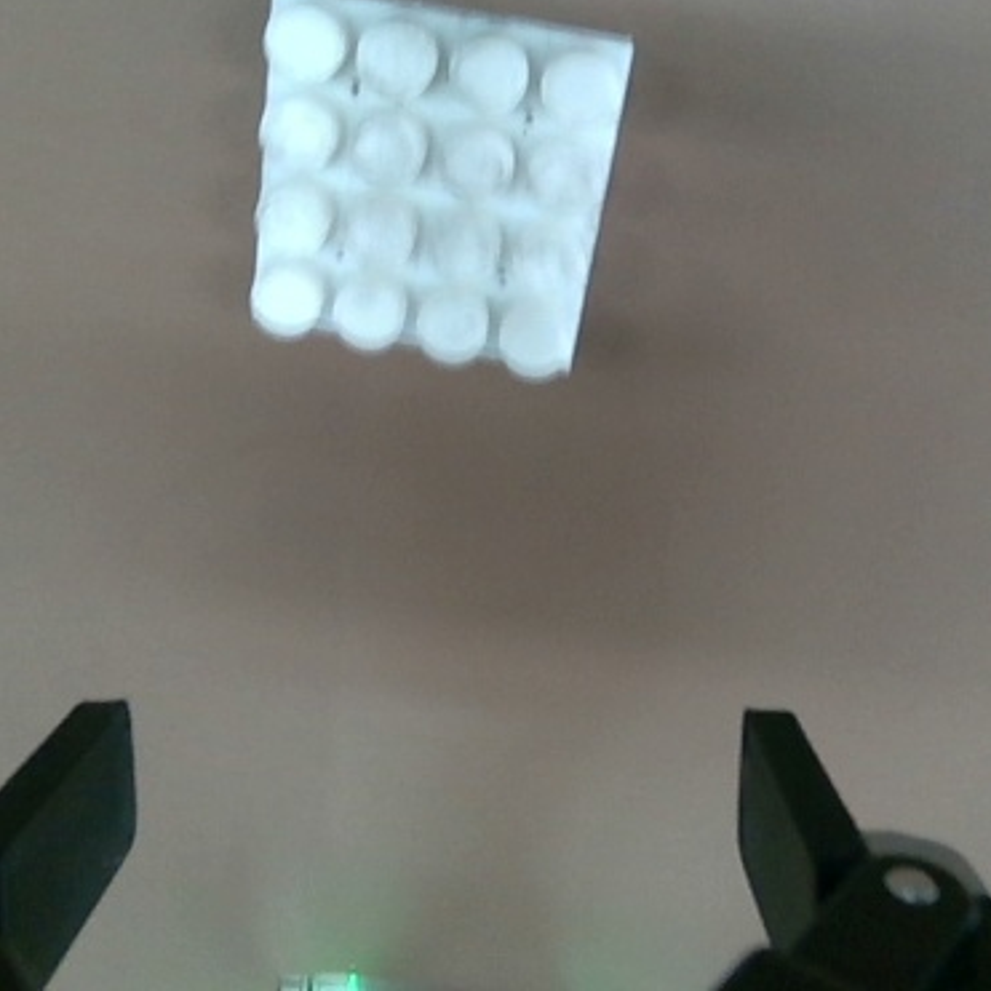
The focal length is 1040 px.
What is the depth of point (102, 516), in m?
0.465
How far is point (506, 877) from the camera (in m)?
0.544
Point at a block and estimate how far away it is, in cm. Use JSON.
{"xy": [439, 137], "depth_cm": 37.2}
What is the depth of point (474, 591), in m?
0.470
